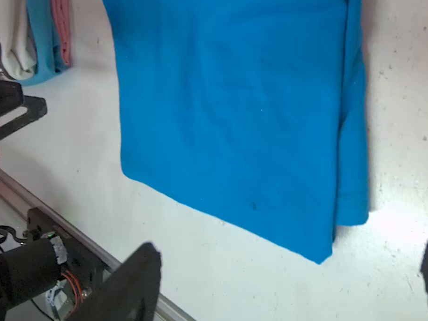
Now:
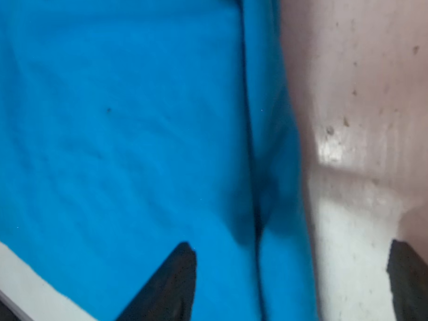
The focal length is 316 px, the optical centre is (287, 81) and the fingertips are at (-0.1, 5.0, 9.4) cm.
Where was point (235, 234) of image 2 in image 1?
[330, 120]
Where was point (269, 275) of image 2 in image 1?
[343, 151]
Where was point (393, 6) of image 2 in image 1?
[414, 9]
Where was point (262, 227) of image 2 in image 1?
[343, 121]
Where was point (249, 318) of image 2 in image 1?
[329, 180]
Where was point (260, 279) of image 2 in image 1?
[338, 154]
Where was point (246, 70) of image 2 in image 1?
[347, 32]
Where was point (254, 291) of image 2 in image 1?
[334, 161]
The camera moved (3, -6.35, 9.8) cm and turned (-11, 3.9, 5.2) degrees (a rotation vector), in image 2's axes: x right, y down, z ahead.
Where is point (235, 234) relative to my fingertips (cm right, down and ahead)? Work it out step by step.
In image 1: (330, 120)
Lens distortion: small
Without the rotation = (330, 120) rotated by (11, -3.9, -5.2) degrees = (309, 56)
Parallax in y = 56 - 234 = -178 px
Pixels from centre = 56 - 81 = -25 px
Depth = (focal length × move down - pixels from centre × move ahead) / parallax = (316 × (-6.35) - (-25) × 9.8) / (-178) = (-2006.6 - (-245)) / (-178) = -1761.6 / (-178) = 9.9 cm
Right of the camera ≈ -1.6 cm
Down from the camera ≈ 4.5 cm
Offset = (right, down, depth) - fingertips = (-1.6, 4.5, 9.9) - (-0.1, 5.0, 9.4) = (-1.5, -0.5, 0.5) cm
Between the fingers? maybe
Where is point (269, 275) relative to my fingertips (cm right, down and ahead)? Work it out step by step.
In image 1: (343, 151)
Lens distortion: small
Without the rotation = (343, 151) rotated by (11, -3.9, -5.2) degrees = (323, 85)
Parallax in y = 85 - 275 = -190 px
Pixels from centre = 85 - 81 = 4 px
Depth = (focal length × move down - pixels from centre × move ahead) / parallax = (316 × (-6.35) - 4 × 9.8) / (-190) = (-2006.6 - 39.2) / (-190) = -2045.8 / (-190) = 10.8 cm
Right of the camera ≈ -0.6 cm
Down from the camera ≈ 6.2 cm
Offset = (right, down, depth) - fingertips = (-0.6, 6.2, 10.8) - (-0.1, 5.0, 9.4) = (-0.5, 1.2, 1.4) cm
Between the fingers? maybe
